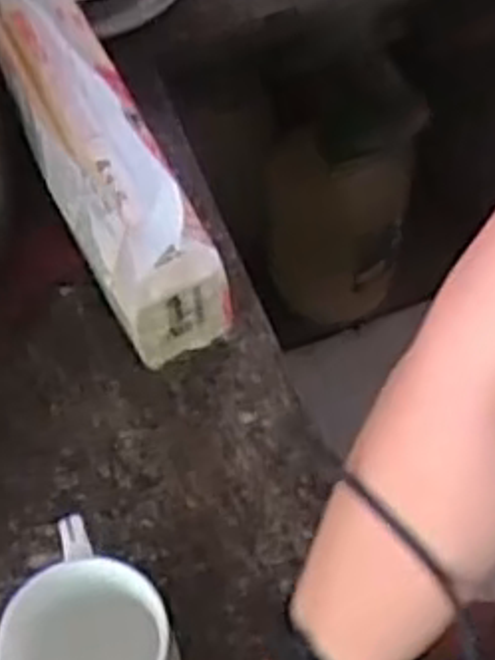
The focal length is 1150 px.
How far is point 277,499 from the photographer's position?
0.68m

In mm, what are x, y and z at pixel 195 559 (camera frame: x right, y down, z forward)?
(-29, 132, 673)

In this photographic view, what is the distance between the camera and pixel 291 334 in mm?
1526

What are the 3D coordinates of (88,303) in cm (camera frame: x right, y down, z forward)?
(-10.1, -1.7, 73.8)

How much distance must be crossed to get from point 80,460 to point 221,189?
52.9cm

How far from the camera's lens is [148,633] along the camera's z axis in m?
0.58

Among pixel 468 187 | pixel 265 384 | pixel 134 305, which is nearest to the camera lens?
pixel 134 305

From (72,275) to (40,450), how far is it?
0.378 ft

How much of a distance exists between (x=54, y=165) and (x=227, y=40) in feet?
0.79

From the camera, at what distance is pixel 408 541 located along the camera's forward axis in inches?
17.85

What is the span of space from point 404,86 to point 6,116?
25.21 inches

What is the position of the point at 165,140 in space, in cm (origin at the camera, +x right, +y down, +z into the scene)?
(-5.4, -12.7, 76.9)

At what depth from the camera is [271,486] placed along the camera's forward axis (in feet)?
2.25

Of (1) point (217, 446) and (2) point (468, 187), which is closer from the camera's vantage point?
(1) point (217, 446)

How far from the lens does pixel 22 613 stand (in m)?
0.56

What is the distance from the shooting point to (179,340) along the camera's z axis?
0.71 m

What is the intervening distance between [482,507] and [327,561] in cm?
7.6

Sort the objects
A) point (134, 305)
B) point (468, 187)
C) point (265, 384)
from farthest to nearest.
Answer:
point (468, 187) > point (265, 384) > point (134, 305)

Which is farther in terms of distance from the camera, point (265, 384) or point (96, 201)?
point (265, 384)

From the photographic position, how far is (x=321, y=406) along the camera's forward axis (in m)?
1.46

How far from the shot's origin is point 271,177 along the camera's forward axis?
3.933 ft

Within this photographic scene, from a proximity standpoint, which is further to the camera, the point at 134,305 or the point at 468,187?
the point at 468,187

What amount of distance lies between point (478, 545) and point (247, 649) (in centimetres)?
23.8
